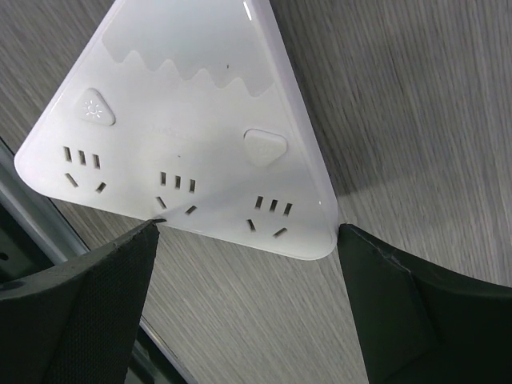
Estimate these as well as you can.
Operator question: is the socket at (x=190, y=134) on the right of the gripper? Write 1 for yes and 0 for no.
0
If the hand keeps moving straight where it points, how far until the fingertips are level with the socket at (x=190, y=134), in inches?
0.7
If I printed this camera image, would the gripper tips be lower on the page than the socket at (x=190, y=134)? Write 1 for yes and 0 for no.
1
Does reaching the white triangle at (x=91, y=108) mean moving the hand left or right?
left
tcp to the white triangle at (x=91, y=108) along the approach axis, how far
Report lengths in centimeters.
2.3
